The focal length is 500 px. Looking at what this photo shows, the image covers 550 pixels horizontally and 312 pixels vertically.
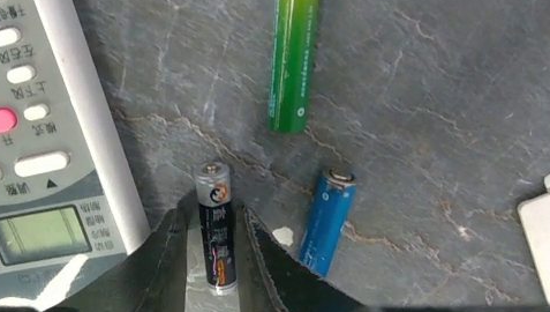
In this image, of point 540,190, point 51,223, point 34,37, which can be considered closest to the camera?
point 34,37

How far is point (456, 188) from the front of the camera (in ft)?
0.503

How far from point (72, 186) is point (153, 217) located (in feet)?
0.103

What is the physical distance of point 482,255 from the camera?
0.540 feet

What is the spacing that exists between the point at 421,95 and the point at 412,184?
27 millimetres

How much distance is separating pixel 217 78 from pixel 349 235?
0.211 feet

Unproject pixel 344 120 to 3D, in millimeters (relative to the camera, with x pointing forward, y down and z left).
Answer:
(142, -10, -19)

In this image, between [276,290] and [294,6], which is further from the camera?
[294,6]

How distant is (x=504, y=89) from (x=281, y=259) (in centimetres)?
8.2

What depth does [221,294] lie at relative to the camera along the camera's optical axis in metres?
0.154

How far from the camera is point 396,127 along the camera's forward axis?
0.472ft

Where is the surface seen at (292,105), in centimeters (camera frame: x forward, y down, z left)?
(12.8, -1.3, -0.4)

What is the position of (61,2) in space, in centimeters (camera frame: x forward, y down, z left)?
(11.0, -3.5, 4.9)

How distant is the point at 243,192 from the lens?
14.9 cm

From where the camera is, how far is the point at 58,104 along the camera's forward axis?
116 mm

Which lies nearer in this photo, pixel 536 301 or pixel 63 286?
pixel 63 286

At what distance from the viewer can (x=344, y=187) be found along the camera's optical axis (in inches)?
5.50

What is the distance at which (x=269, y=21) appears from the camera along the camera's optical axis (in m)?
0.129

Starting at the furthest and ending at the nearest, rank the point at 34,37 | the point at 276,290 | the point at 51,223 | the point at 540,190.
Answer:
the point at 540,190 → the point at 51,223 → the point at 34,37 → the point at 276,290

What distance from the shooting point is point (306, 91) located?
12.9cm

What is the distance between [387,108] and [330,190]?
27 mm

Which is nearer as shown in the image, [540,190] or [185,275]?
[185,275]

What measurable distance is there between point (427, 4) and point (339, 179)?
5.0 cm
